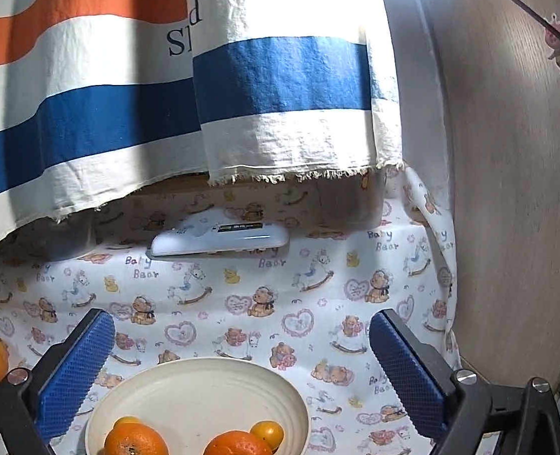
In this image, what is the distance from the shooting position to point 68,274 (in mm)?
280

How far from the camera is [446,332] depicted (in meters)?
0.31

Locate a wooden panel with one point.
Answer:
(517,184)

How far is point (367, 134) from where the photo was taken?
0.832 ft

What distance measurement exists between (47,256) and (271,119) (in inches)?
11.81

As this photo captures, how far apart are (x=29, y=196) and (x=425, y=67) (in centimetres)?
48.6

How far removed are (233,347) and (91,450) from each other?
0.20 meters

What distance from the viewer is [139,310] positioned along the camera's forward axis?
0.30 meters

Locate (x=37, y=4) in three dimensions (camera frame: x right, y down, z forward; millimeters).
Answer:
(-243, -236, 178)

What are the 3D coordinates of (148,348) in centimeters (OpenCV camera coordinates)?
(-14.9, 14.2, 31.2)

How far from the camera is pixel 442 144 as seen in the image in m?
0.33

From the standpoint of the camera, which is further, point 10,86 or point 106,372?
point 106,372

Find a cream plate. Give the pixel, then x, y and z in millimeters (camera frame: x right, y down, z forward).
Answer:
(203,389), at (-75, 169, 280)

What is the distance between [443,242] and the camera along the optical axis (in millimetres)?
314

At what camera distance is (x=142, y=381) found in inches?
10.56

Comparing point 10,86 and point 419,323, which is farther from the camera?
point 419,323

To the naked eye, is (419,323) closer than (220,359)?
No

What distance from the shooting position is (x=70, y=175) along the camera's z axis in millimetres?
217

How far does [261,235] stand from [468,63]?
0.29 meters
